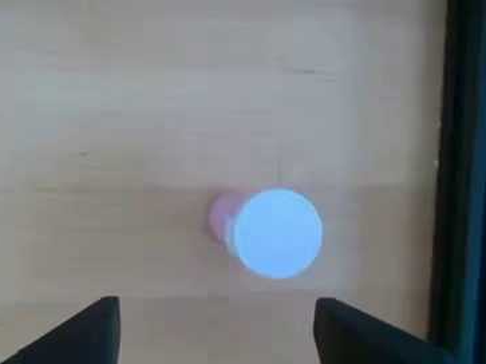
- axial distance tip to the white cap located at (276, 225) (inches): 1
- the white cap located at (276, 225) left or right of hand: right
